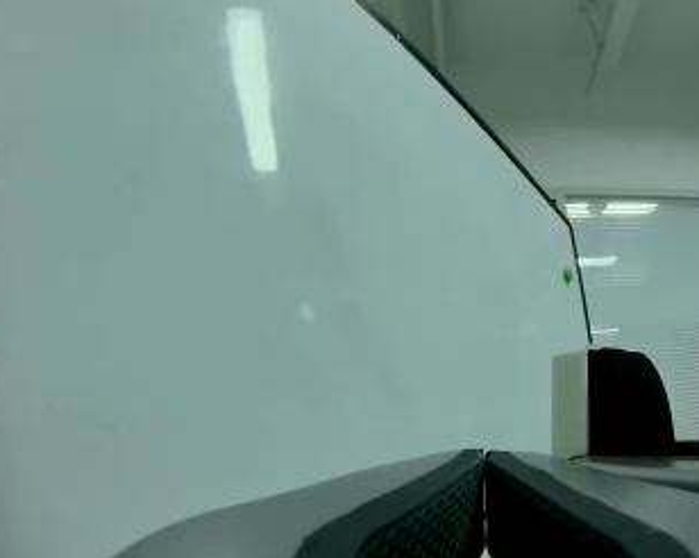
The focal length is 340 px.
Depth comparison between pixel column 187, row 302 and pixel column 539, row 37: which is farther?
Pixel column 539, row 37, I'd say.

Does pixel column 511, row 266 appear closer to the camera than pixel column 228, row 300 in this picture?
Nope.

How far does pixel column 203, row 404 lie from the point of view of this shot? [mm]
Close to 165 mm.

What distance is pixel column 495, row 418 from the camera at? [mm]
Somewhere near 299 mm.

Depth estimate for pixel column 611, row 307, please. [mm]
1188 mm.

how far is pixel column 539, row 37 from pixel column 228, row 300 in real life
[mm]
It's about 2449 mm.

